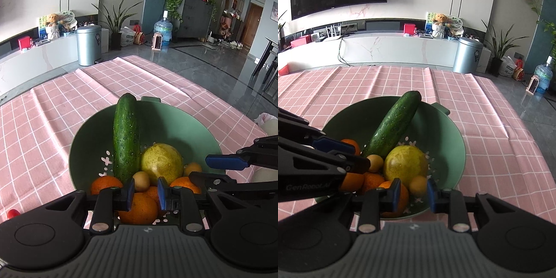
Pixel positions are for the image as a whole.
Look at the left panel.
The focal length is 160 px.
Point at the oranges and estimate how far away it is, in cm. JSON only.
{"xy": [138, 208], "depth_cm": 15.7}
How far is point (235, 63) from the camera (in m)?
2.257
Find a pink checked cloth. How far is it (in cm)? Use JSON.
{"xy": [39, 128], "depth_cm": 29.1}
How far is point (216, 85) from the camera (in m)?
1.443
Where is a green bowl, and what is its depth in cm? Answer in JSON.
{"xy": [189, 128], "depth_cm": 24.8}
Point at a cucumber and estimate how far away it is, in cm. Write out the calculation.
Position in the image: (126, 139)
Edge pixels: (113, 139), (139, 139)
Size in pixels = 139 - 113 = 26 px
Actual size ≈ 3.6 cm
Depth = focal length × actual size / size in pixels = 160 × 3.6 / 26 = 22.2 cm
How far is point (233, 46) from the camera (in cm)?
369.1
